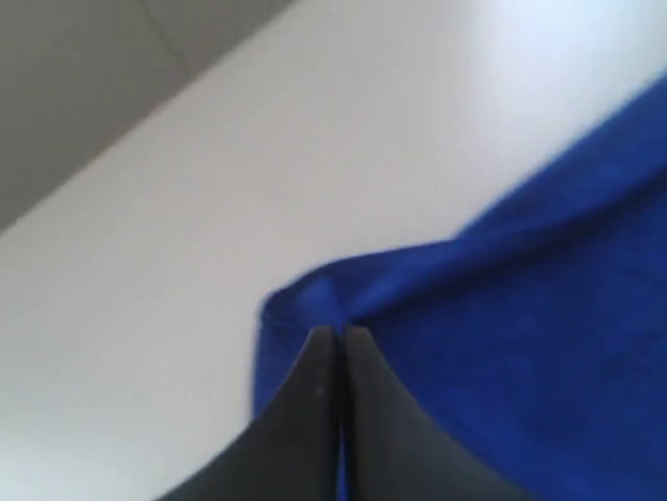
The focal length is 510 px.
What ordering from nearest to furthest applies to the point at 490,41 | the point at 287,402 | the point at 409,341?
1. the point at 287,402
2. the point at 409,341
3. the point at 490,41

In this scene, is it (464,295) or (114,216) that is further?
(114,216)

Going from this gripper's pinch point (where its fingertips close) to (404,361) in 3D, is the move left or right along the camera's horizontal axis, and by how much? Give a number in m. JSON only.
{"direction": "right", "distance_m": 0.040}

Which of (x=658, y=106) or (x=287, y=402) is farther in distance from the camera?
(x=658, y=106)

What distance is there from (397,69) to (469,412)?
26.6 cm

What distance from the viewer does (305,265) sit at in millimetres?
349

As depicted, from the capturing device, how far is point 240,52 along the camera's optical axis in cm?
48.8

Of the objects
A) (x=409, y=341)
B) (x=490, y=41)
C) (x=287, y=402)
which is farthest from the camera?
(x=490, y=41)

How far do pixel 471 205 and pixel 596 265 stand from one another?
0.262 feet

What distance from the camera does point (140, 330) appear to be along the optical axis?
0.365m

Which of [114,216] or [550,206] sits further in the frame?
[114,216]

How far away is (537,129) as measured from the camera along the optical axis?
0.344 m

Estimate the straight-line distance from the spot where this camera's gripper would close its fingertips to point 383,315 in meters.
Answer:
0.189

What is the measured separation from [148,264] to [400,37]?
10.80 inches

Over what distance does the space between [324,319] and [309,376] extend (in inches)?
8.83

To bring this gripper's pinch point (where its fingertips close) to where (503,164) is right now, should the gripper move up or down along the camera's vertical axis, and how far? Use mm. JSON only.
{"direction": "up", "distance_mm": 73}

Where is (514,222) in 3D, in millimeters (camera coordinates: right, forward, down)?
(109, 307, -3)

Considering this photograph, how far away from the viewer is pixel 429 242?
31.5cm

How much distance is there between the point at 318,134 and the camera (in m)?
0.404

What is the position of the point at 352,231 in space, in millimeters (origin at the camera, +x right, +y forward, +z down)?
(14, 351, 3)

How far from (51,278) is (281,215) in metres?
0.197

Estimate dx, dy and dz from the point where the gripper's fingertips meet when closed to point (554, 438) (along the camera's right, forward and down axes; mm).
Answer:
(106, 130, 70)

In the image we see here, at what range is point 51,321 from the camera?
15.40 inches

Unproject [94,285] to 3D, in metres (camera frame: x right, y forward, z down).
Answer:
(-0.183, 0.398, 0.045)

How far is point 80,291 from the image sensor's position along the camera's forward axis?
0.398 meters

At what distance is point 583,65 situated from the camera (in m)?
0.359

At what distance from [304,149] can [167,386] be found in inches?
7.73
